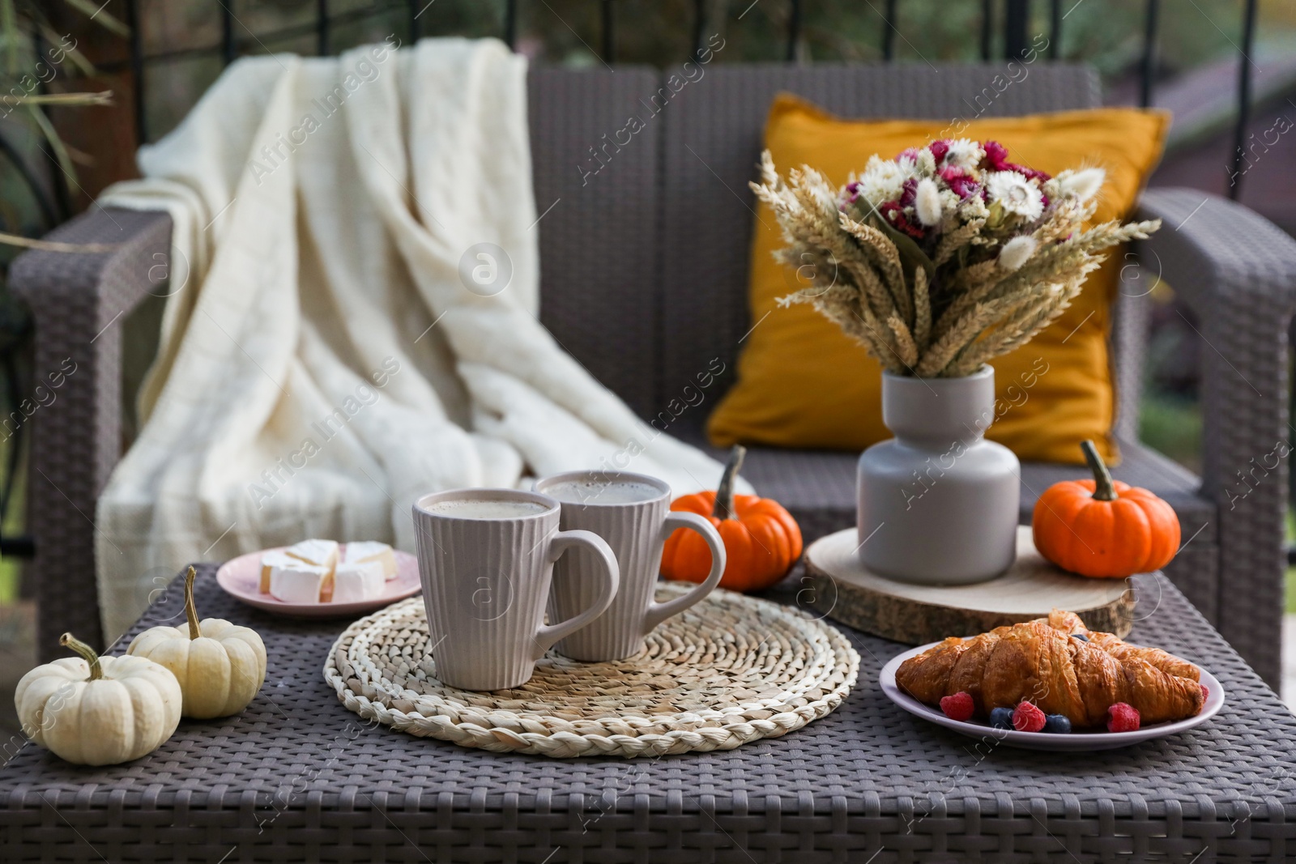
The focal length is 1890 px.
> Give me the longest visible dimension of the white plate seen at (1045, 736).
0.20 m
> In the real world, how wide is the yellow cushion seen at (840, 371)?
0.45 m
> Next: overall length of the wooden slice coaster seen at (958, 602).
0.24 m
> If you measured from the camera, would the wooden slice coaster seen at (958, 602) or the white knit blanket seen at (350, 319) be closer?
the wooden slice coaster
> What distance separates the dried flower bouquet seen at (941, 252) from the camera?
1.35 m
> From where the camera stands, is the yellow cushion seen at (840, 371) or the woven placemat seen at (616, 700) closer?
the woven placemat
